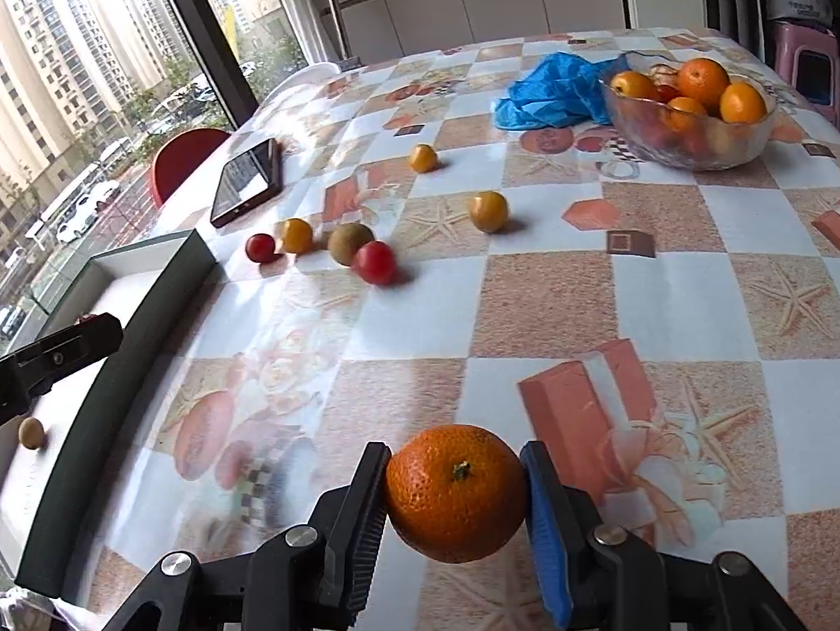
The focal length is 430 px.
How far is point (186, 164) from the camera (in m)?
0.852
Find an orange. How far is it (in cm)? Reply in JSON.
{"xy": [457, 492], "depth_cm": 9.3}
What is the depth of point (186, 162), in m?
0.853
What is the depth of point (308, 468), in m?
0.168
